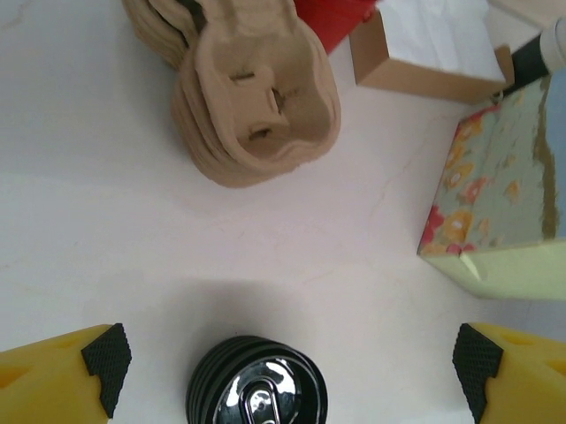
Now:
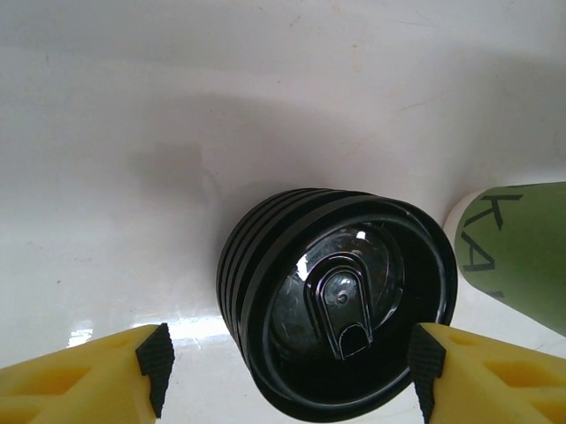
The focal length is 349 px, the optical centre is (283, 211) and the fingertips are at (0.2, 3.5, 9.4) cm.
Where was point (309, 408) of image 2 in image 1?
out of view
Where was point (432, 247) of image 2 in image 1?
[312, 376]
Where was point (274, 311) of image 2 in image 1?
[220, 413]
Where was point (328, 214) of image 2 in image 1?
[254, 354]
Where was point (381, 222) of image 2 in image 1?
[285, 360]
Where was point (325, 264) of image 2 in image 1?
[251, 383]
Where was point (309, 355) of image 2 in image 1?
out of view
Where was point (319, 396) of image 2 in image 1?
out of view
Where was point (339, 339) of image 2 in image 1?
out of view
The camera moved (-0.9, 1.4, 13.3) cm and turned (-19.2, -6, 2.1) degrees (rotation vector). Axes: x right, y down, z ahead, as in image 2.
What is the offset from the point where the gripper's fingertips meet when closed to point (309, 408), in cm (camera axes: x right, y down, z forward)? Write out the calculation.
Match in image 1: out of view, so can't triangulate
Estimated depth ≈ 13.1 cm
Right of the camera = (x - centre x) * depth / focal length = (309 - 283) * 13.1 / 349 = 1.0 cm
Down from the camera = (y - centre y) * depth / focal length = (408 - 211) * 13.1 / 349 = 7.4 cm
Offset = (right, down, depth) - fingertips = (1.0, 7.4, 13.1) - (0.2, 3.5, 9.4) = (0.8, 3.9, 3.7) cm
Would closing now pinch that exact spot? no
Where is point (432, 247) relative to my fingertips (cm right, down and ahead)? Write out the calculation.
Match in image 1: (312, 376)
Lens distortion: small
Corrected for the turn = (312, 376) rotated by (19.2, 6, -2.1) degrees = (349, 248)
Disparity in x = 349 - 432 = -83 px
Pixels from centre = 349 - 283 = 66 px
Depth = (focal length * move right - pixels from centre * move ahead) / disparity = (349 * (-0.9) - 66 * 13.3) / (-83) = (-314.1 - 877.8) / (-83) = -1191.9 / (-83) = 14.4 cm
Right of the camera = (x - centre x) * depth / focal length = (432 - 283) * 14.4 / 349 = 6.1 cm
Down from the camera = (y - centre y) * depth / focal length = (247 - 211) * 14.4 / 349 = 1.5 cm
Offset = (right, down, depth) - fingertips = (6.1, 1.5, 14.4) - (0.2, 3.5, 9.4) = (5.9, -2.0, 5.0) cm
Would closing now pinch that exact spot? no
